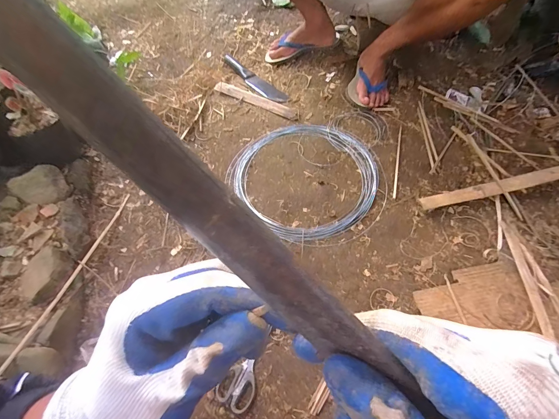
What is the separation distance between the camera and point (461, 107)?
86.7 centimetres

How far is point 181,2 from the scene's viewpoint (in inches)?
50.08

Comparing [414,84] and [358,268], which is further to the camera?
[414,84]

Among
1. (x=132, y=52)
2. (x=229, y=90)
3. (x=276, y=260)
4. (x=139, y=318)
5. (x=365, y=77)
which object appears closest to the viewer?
(x=276, y=260)

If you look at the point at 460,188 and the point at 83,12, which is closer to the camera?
the point at 460,188

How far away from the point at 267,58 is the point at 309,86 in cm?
19.4

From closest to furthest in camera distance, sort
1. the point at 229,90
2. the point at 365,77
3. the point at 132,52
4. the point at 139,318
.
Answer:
the point at 139,318 → the point at 365,77 → the point at 229,90 → the point at 132,52

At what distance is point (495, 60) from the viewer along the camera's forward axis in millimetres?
989

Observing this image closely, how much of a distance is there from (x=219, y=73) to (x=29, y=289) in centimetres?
83.0

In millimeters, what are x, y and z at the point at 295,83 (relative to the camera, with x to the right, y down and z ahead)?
(51, -411, 1009)

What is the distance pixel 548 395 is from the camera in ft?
0.305

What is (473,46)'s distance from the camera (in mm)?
1027

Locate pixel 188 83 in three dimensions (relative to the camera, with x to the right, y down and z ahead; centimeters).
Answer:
(-31.2, -43.0, 106.1)

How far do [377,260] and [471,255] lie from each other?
0.691ft

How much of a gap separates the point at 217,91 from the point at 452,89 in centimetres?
72.0

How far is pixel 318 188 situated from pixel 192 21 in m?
0.937

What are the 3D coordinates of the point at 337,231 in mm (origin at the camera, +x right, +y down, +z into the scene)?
(137, 52, 729)

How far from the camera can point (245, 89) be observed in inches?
39.40

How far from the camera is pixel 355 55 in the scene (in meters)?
1.019

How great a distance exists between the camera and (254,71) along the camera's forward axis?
106.0cm

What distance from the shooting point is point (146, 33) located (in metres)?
1.246

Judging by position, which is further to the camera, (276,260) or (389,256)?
(389,256)

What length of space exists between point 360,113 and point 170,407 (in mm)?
894
